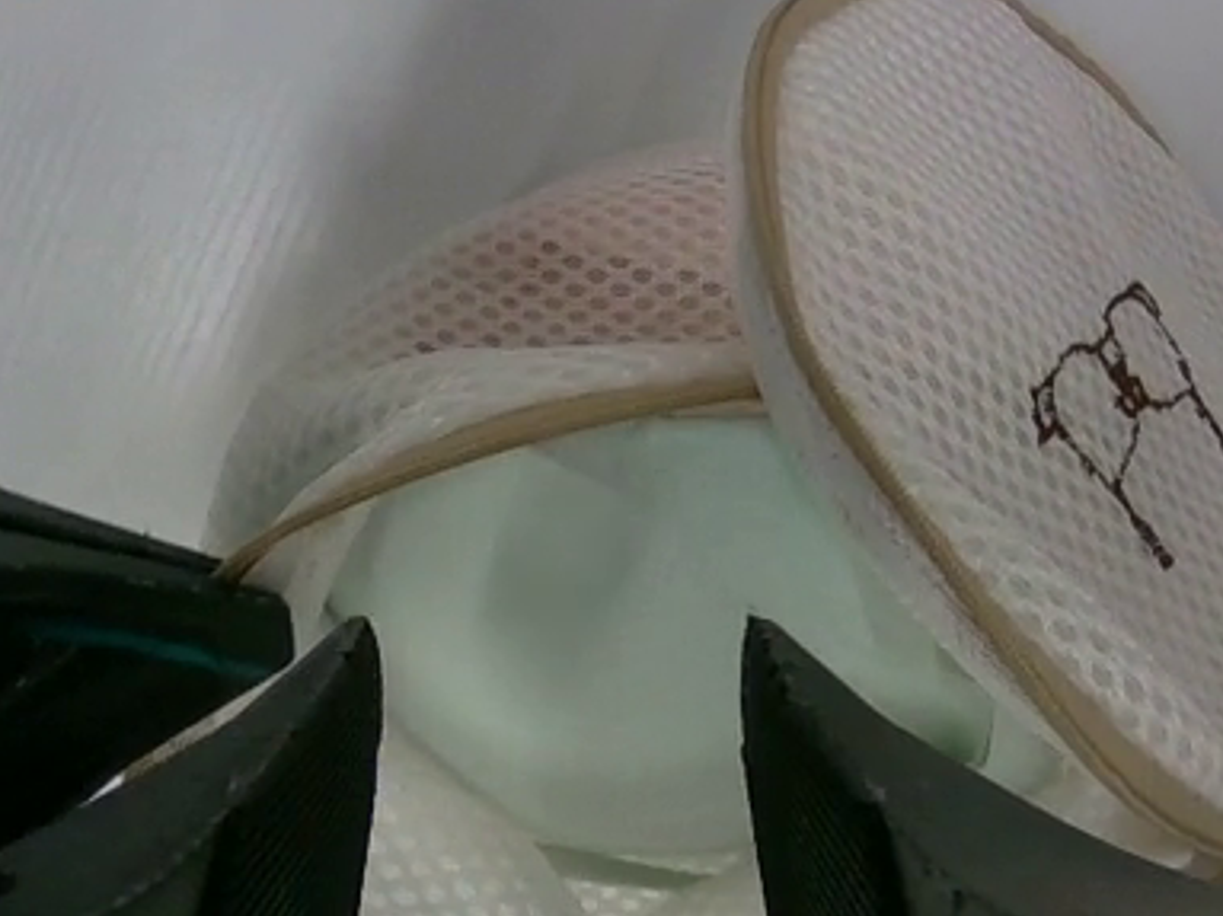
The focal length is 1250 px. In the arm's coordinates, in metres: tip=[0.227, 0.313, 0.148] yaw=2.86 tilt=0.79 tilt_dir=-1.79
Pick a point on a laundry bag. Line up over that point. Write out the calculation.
Laundry bag: pixel (908, 371)
Where the gripper would land: (576, 591)
Error right in the picture ~ 0.046 m
Error up in the picture ~ 0.033 m
Picture right, in the arm's axes = (cos(yaw), sin(yaw)) = (cos(2.86), sin(2.86)) = (-0.961, 0.278)
Picture up, in the arm's axes = (-sin(yaw), cos(yaw)) = (-0.278, -0.961)
Move = error right * picture right + error up * picture up = 0.046 * (-0.961, 0.278) + 0.033 * (-0.278, -0.961) = (-0.053, -0.019) m
Goal = tip + move = (0.227, 0.313) + (-0.053, -0.019) = (0.174, 0.294) m
Length of the move = sqrt((-0.053)**2 + (-0.019)**2) = 0.056 m
Lined up before moving (within 0.02 m)? 0.056 >= 0.02, so no
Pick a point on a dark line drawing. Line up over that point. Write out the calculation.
Dark line drawing: pixel (1106, 355)
Where the gripper would land: (576, 591)
Error right in the picture ~ 0.086 m
Error up in the picture ~ 0.035 m
Picture right, in the arm's axes = (cos(yaw), sin(yaw)) = (cos(2.86), sin(2.86)) = (-0.961, 0.278)
Picture up, in the arm's axes = (-sin(yaw), cos(yaw)) = (-0.278, -0.961)
Move = error right * picture right + error up * picture up = 0.086 * (-0.961, 0.278) + 0.035 * (-0.278, -0.961) = (-0.092, -0.010) m
Goal = tip + move = (0.227, 0.313) + (-0.092, -0.010) = (0.135, 0.303) m
Length of the move = sqrt((-0.092)**2 + (-0.010)**2) = 0.093 m
Lined up before moving (within 0.02 m)? 0.093 >= 0.02, so no
